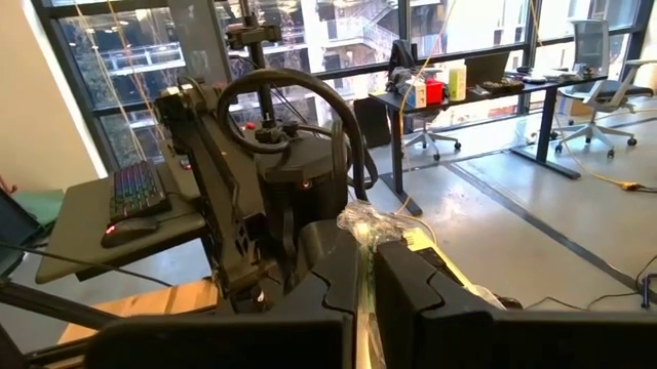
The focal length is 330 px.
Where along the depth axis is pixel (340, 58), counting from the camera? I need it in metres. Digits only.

3.452

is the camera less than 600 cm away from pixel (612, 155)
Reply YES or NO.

YES.

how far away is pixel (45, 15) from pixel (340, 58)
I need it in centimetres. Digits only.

261.9

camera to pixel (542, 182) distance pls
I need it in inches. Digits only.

105.4

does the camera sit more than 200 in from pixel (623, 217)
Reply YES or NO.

NO.

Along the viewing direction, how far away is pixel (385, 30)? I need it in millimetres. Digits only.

3392

